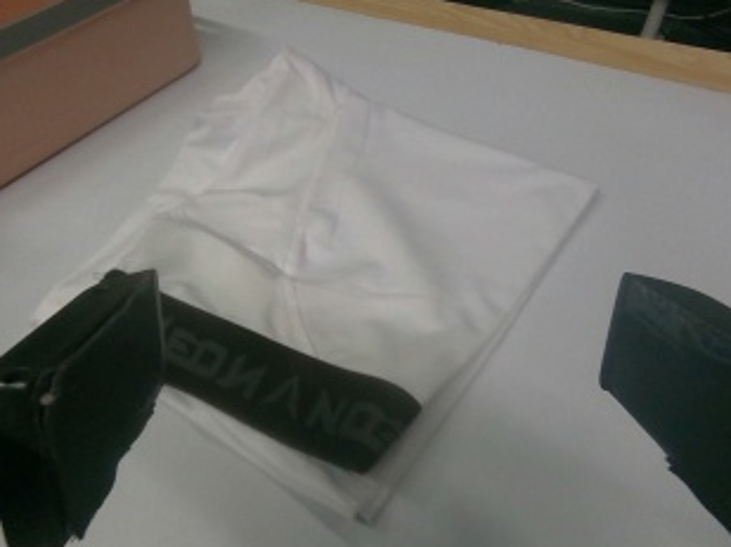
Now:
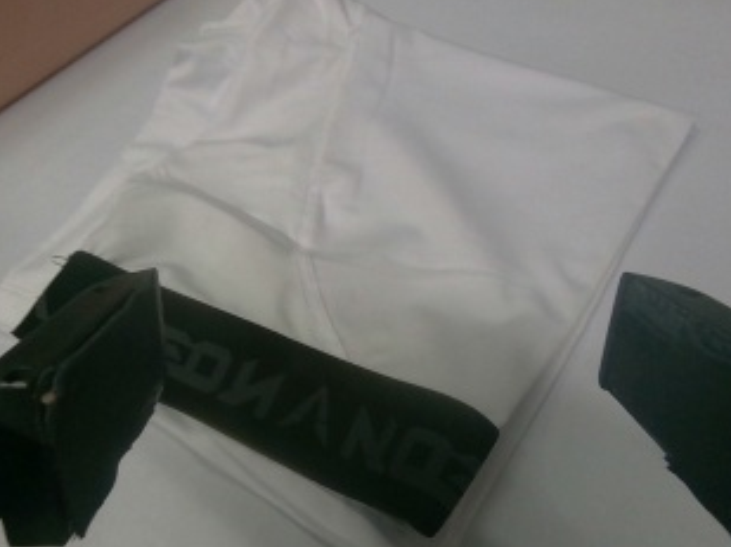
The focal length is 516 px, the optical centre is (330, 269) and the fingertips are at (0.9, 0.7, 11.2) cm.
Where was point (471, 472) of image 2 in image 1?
[397, 431]
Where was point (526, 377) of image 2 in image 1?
[447, 371]
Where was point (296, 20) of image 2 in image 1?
[293, 97]
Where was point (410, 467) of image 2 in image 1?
[353, 428]
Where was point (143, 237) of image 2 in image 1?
[163, 262]
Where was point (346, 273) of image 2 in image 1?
[319, 294]
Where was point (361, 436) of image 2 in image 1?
[321, 410]
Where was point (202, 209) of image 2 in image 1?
[210, 242]
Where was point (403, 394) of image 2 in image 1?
[354, 380]
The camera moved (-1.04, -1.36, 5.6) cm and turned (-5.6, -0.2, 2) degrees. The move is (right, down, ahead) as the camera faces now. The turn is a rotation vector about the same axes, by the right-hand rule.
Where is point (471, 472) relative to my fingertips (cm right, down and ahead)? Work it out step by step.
Match in image 1: (397, 431)
Lens distortion: small
Corrected for the turn = (397, 431) rotated by (5.6, 0.2, -2) degrees = (402, 375)
Shift in y = 375 - 472 = -97 px
Pixels from centre = 375 - 269 = 106 px
Depth = (focal length * move down - pixels from centre * move ahead) / shift = (516 * (-1.36) - 106 * 5.6) / (-97) = (-701.76 - 593.6) / (-97) = -1295.36 / (-97) = 13.4 cm
Right of the camera = (x - centre x) * depth / focal length = (471 - 330) * 13.4 / 516 = 3.7 cm
Down from the camera = (y - centre y) * depth / focal length = (472 - 269) * 13.4 / 516 = 5.3 cm
Offset = (right, down, depth) - fingertips = (3.7, 5.3, 13.4) - (0.9, 0.7, 11.2) = (2.8, 4.6, 2.2) cm
Is that point where the fingertips would close? no
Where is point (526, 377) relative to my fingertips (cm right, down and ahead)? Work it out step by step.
Match in image 1: (447, 371)
Lens distortion: small
Corrected for the turn = (447, 371) rotated by (5.6, 0.2, -2) degrees = (450, 315)
Shift in x = 450 - 526 = -76 px
Pixels from centre = 450 - 330 = 120 px
Depth = (focal length * move right - pixels from centre * move ahead) / shift = (516 * (-1.04) - 120 * 5.6) / (-76) = (-536.64 - 672) / (-76) = -1208.64 / (-76) = 15.9 cm
Right of the camera = (x - centre x) * depth / focal length = (526 - 330) * 15.9 / 516 = 6.0 cm
Down from the camera = (y - centre y) * depth / focal length = (377 - 269) * 15.9 / 516 = 3.3 cm
Offset = (right, down, depth) - fingertips = (6.0, 3.3, 15.9) - (0.9, 0.7, 11.2) = (5.1, 2.6, 4.7) cm
Is that point where the fingertips would close? no
